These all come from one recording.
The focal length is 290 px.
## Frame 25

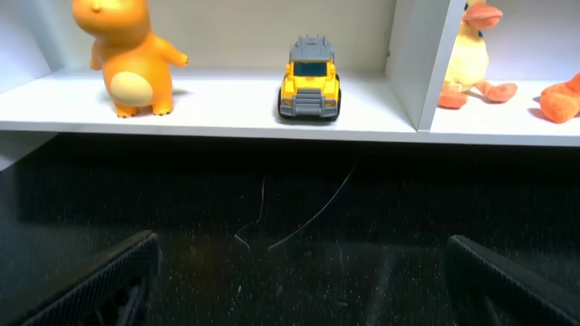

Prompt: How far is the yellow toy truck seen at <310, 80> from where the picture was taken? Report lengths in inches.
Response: 11.2 in

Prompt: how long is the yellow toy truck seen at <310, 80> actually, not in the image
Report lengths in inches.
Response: 3.2 in

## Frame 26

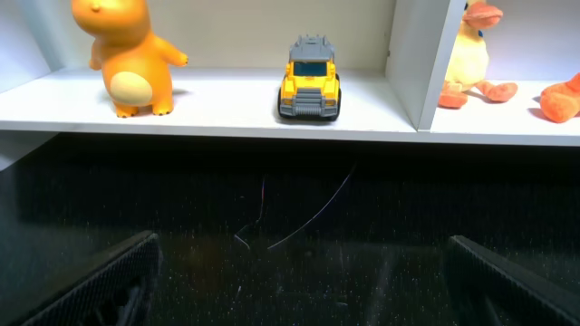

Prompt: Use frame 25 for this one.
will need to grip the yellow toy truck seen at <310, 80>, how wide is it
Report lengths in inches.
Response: 2.1 in

